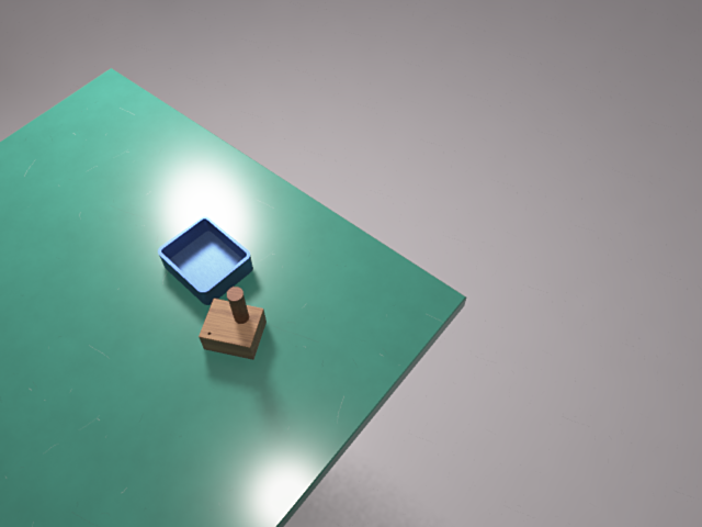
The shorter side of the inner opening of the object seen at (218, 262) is 3.4 inches.
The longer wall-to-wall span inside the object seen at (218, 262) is 3.9 inches.
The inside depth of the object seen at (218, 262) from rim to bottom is 1.3 inches.
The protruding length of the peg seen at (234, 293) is 2.4 inches.
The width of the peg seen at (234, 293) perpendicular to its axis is 0.8 inches.
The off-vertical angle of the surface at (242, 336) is 90 deg.
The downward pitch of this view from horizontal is 56 deg.
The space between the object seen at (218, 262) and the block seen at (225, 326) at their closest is 0.7 inches.
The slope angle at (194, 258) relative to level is 0 deg.
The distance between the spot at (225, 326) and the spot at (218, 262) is 5.3 inches.
